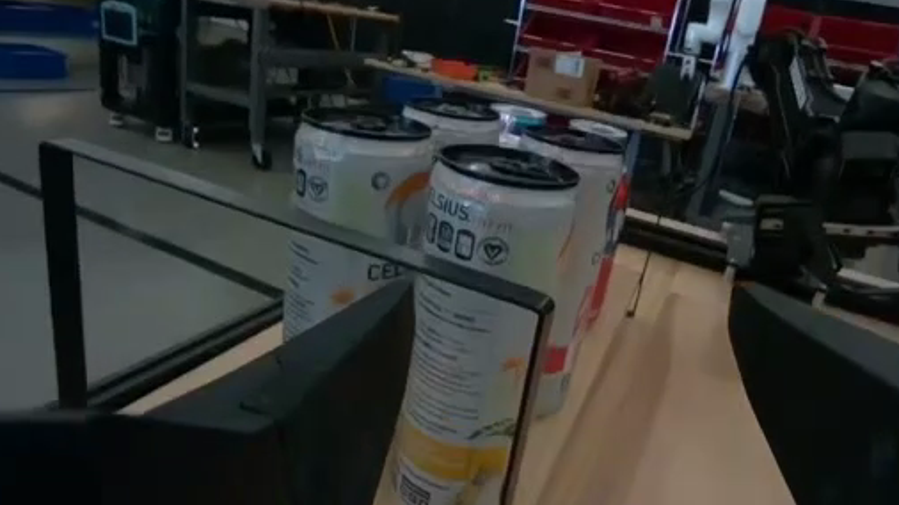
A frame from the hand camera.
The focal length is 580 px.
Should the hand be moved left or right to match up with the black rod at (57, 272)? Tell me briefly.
My answer: left.

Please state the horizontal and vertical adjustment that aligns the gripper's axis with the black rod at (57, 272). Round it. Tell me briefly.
It's 21 cm left and 5 cm down.

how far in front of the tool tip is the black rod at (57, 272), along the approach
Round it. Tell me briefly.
12 cm.

